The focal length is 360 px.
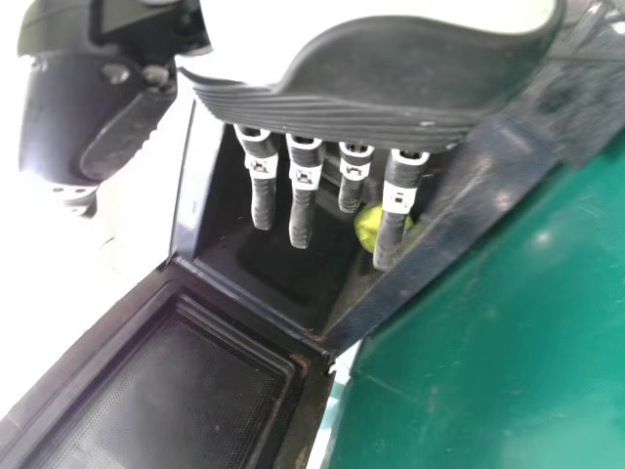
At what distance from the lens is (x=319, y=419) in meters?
0.359

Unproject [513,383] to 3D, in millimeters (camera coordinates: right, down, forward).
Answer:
(84, 75, 157)

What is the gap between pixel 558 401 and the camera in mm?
124

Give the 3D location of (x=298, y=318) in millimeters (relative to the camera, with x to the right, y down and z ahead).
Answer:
(-50, 107, 430)

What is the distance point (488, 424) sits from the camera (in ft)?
0.504

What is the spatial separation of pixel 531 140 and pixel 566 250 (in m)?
0.073

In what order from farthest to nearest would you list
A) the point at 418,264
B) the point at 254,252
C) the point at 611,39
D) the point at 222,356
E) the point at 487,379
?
1. the point at 254,252
2. the point at 222,356
3. the point at 418,264
4. the point at 487,379
5. the point at 611,39

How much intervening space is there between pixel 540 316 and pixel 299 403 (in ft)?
0.938

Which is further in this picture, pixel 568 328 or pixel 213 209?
pixel 213 209

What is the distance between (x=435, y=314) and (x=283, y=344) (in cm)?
19.9

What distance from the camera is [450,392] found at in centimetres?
20.2

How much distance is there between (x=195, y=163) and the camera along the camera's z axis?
0.320m

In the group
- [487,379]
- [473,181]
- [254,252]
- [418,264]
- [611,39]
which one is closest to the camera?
[611,39]

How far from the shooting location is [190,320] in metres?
0.386

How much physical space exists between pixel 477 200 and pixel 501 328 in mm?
92

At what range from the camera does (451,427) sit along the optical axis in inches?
7.07

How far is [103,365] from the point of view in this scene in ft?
0.965

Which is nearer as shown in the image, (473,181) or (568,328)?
(568,328)

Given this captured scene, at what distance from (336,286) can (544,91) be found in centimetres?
37.8

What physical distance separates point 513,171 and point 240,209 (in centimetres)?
34.0

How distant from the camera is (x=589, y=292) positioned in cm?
14.1

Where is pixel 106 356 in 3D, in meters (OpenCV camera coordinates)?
(-0.227, 0.124, 0.302)

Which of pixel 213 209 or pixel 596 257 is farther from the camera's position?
pixel 213 209
